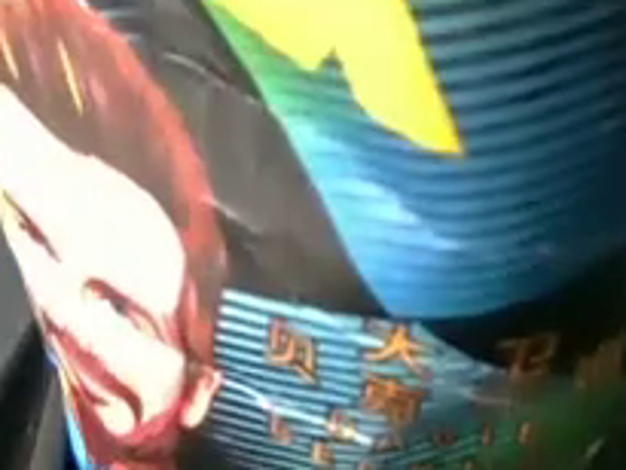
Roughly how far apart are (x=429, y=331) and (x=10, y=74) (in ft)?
0.09

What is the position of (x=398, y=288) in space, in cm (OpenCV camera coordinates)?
(0.5, 0.3, 5.7)

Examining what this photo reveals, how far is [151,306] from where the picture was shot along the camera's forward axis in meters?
0.06

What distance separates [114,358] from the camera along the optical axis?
69 millimetres

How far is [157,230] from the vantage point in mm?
59

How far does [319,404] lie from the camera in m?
0.06

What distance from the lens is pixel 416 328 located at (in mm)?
59

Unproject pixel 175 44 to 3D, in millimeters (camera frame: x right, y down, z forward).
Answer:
(-7, -9, 52)

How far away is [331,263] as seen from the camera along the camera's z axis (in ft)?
0.19

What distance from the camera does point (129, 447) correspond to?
76mm

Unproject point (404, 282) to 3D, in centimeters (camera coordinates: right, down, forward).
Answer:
(0.5, 0.3, 5.7)

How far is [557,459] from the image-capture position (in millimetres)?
74

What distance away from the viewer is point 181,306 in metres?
0.06
